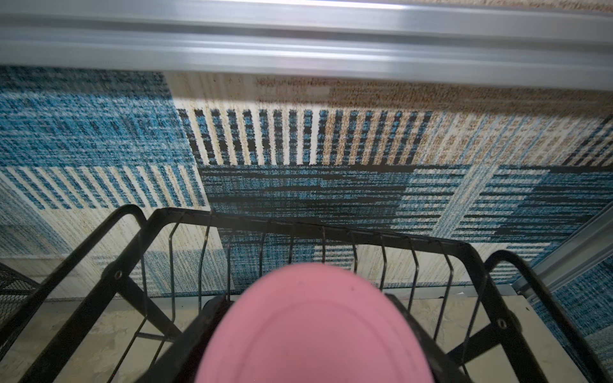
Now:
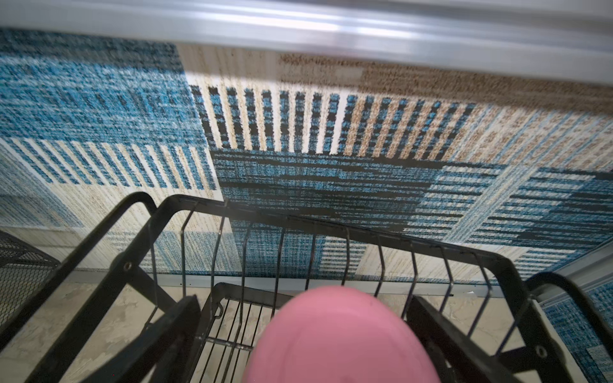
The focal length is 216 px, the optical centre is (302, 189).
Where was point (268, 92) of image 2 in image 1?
[248, 111]
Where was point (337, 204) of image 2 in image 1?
[322, 212]
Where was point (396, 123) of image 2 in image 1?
[365, 132]
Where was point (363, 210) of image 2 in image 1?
[346, 216]
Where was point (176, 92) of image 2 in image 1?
[164, 116]
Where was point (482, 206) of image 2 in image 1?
[456, 205]
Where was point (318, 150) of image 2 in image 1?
[298, 162]
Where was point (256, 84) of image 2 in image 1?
[237, 104]
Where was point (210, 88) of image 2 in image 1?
[196, 110]
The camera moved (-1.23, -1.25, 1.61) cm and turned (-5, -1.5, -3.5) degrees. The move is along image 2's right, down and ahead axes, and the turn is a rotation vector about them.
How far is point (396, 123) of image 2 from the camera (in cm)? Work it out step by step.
Match in image 1: (365, 132)
Lens distortion: small
Without the rotation = (365, 132) rotated by (5, 1.5, 3.5) degrees = (377, 115)
Shift in x = 377 - 396 = -19 px
Pixels from centre = 377 - 302 = 75 px
Depth = (focal length * move right - pixels from centre * move ahead) / shift = (216 * (-1.23) - 75 * 1.61) / (-19) = (-265.68 - 120.75) / (-19) = -386.43 / (-19) = 20.3 cm
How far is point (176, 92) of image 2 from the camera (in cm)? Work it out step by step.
Match in image 1: (164, 116)
Lens distortion: small, but non-square pixels can throw off triangulation
Depth by eye ≈ 18.6 cm
